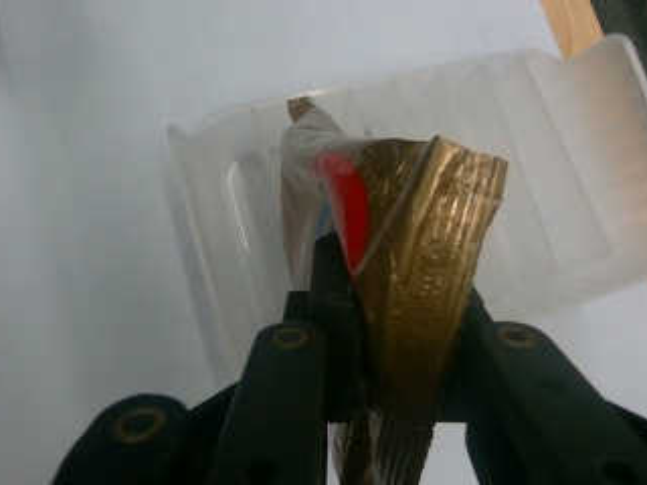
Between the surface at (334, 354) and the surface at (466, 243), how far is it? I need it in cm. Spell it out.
Three centimetres

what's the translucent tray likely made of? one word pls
Plastic

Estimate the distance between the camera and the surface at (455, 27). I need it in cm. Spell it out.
Thirty-one centimetres

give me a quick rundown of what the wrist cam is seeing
A black gripper is in the foreground with a crinkled, shiny wrapper between its fingers. Behind it is a translucent ribbed tray on a white surface, with a bit of wood-colored edge at the top right.

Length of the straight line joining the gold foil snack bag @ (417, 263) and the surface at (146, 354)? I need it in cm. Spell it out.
Twenty-three centimetres

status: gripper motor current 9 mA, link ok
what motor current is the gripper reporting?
9 mA

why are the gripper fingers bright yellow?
They aren't, they're black.

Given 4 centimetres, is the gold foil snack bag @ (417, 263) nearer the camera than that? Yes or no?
No

